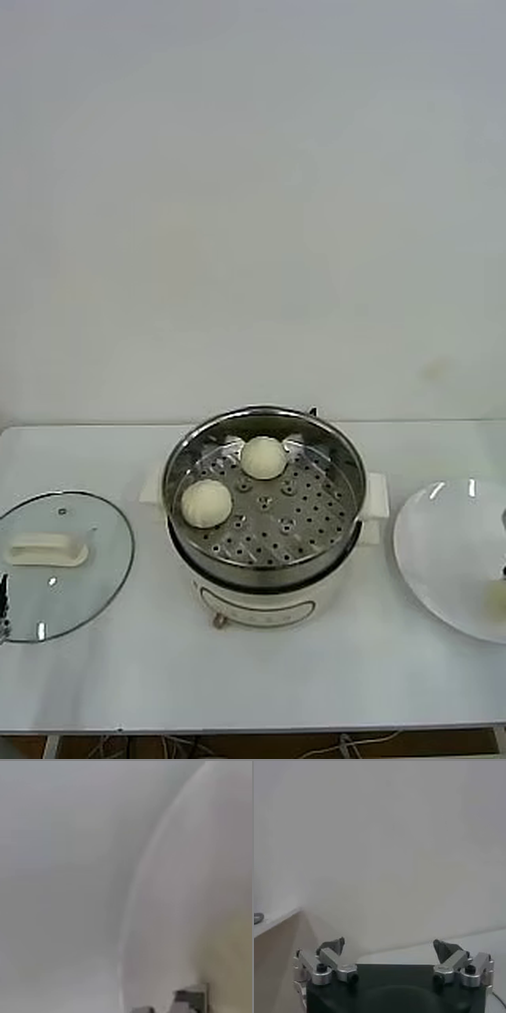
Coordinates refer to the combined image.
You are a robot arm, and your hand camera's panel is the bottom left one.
Is the spot at pixel (7, 936) less than 20 cm from the camera? Return JSON. Answer: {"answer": false}
Where along the depth axis is the spot at pixel (81, 916), counting from the camera in centimeters? Return JSON. Answer: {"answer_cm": 26.2}
How much distance separates the camera from the spot at pixel (124, 808) in centimeters? Return JSON. Answer: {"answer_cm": 25.6}
Depth of the spot at pixel (196, 917) from the viewer in centimeters? Return JSON. Answer: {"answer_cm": 24.6}
Quick one: depth of the spot at pixel (234, 878) in centimeters? Return JSON. Answer: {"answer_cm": 24.3}
Could you estimate how far the spot at pixel (35, 951) is from the camera in centimeters? Return JSON. Answer: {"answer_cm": 26.8}
